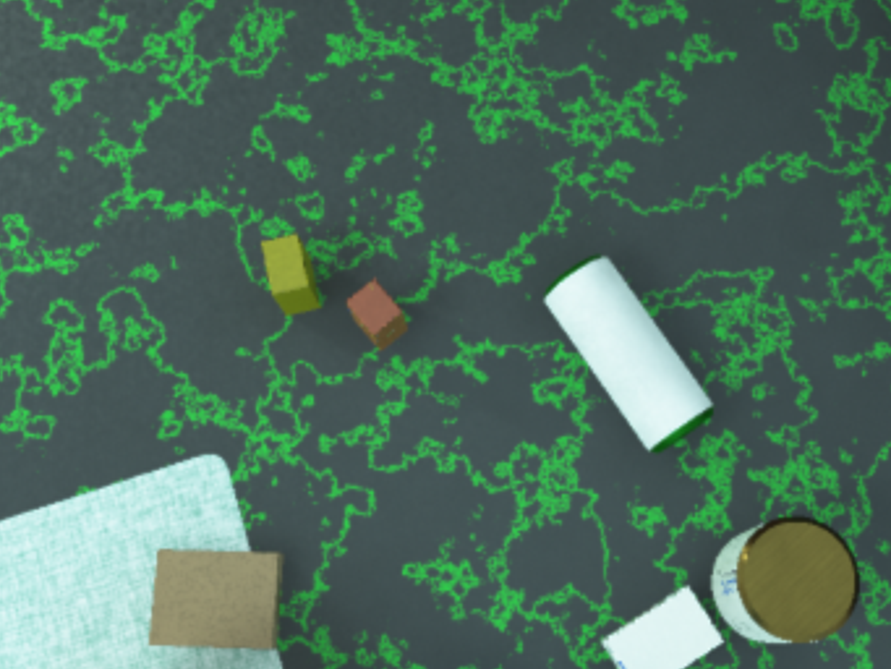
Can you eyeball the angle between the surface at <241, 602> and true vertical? 90 degrees
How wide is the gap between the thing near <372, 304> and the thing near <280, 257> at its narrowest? 1.0 inches
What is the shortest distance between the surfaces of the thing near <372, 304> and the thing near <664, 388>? 3.8 inches
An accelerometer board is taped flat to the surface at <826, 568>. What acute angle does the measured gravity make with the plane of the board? 90 degrees
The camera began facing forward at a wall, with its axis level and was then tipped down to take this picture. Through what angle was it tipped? 78 degrees
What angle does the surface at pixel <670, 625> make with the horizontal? 0 degrees
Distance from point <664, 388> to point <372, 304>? 8.0 inches
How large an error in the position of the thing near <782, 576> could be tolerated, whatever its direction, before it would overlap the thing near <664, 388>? 2.9 inches
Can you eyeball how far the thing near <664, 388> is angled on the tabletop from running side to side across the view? 57 degrees
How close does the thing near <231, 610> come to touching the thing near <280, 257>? 6.5 inches
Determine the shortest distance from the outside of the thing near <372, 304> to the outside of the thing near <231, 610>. 6.0 inches
